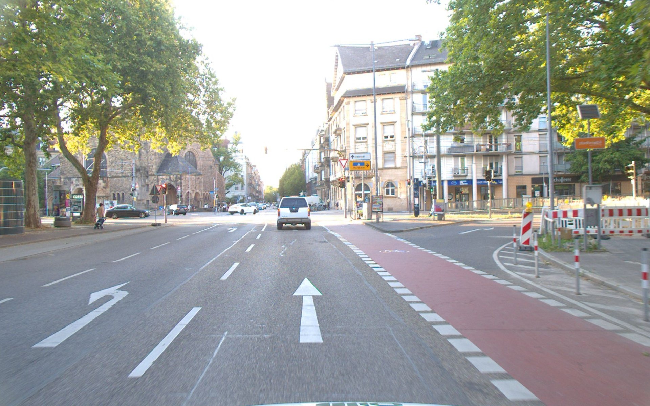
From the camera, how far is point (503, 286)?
31.1 feet

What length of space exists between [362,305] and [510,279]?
398 centimetres

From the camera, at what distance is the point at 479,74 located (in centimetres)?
2672

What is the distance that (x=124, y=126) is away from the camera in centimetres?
4755

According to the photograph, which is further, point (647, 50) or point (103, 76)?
point (103, 76)

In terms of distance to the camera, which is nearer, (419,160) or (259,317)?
(259,317)

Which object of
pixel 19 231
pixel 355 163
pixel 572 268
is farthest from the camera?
pixel 355 163

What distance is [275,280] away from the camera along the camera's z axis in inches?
399

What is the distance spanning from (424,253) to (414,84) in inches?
2410

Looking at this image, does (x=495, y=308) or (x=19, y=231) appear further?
(x=19, y=231)

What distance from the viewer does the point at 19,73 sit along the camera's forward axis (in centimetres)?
2520

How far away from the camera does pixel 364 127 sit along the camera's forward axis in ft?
249

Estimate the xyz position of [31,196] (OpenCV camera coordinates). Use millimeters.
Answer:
(-18729, -174, 34288)

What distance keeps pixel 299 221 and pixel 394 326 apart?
2443 cm

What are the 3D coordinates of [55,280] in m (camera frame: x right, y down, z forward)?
(-5.15, 1.45, 10.24)

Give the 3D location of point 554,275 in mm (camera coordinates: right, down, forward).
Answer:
(4244, 1382, 10375)

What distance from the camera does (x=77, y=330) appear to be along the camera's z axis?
249 inches

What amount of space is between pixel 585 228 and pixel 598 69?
274 inches

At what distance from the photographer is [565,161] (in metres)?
71.5

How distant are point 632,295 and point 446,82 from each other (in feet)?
69.5

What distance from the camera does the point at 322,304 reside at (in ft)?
26.0

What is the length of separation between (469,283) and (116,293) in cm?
605

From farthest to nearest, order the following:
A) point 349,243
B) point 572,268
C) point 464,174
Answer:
point 464,174 > point 349,243 > point 572,268
